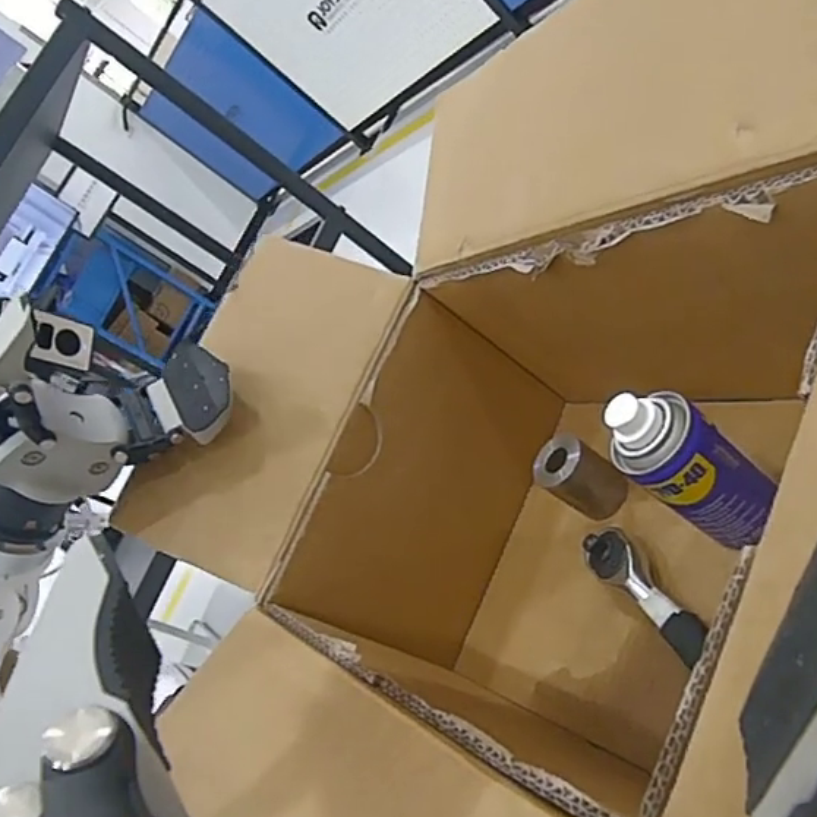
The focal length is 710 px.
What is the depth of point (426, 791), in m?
0.239
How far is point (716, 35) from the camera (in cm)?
27.8
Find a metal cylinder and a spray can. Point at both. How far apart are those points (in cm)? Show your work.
Metal cylinder: at (568, 466), depth ≈ 43.0 cm
Spray can: at (666, 445), depth ≈ 31.3 cm
Offset across the image ≈ 3.2 cm
Depth offset = 43.0 − 31.3 = 11.7 cm
Straight-line distance = √(offset across the image² + depth offset²) = √(3.2² + 11.7²) = 12.1 cm
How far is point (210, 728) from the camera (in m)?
0.359
